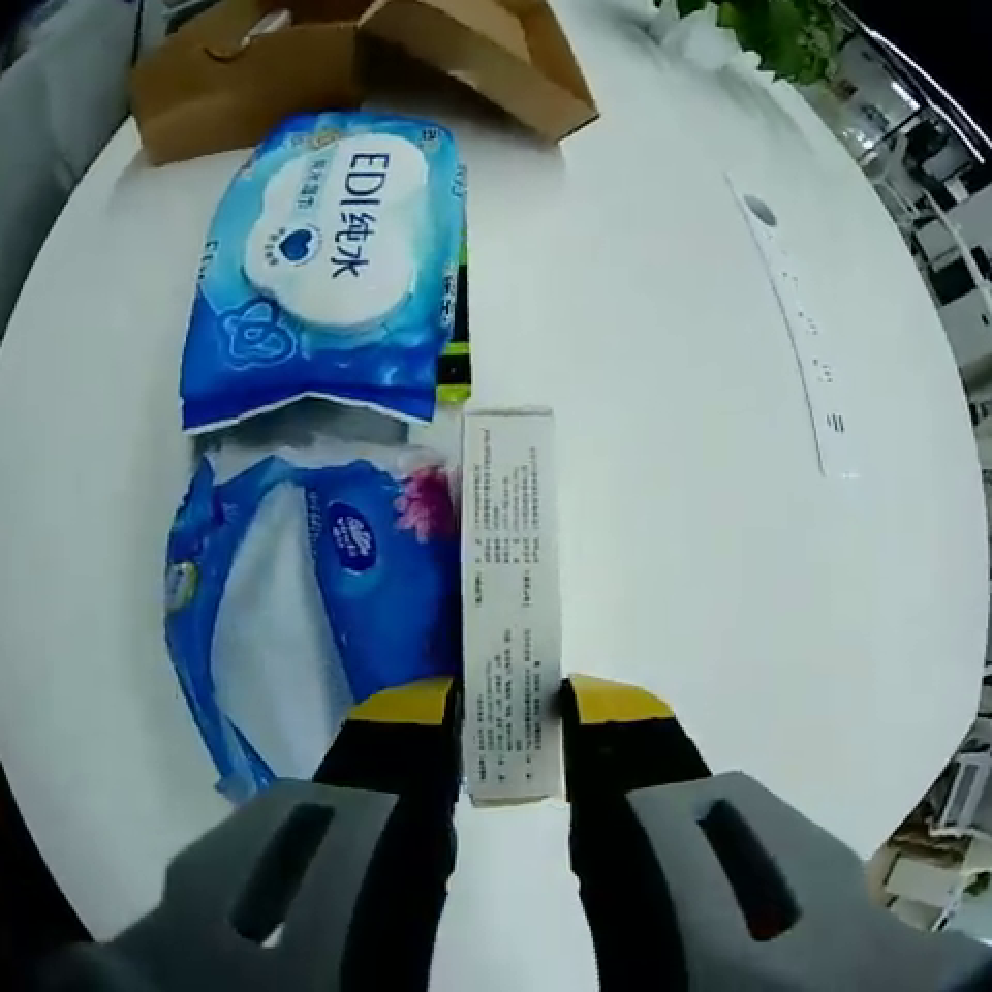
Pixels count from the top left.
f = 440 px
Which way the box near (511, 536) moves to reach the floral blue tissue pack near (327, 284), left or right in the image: left.
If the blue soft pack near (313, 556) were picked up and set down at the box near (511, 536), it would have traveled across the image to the right.
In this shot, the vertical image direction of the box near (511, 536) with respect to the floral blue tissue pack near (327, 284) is down.
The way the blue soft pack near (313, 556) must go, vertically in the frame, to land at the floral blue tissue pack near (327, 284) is up.
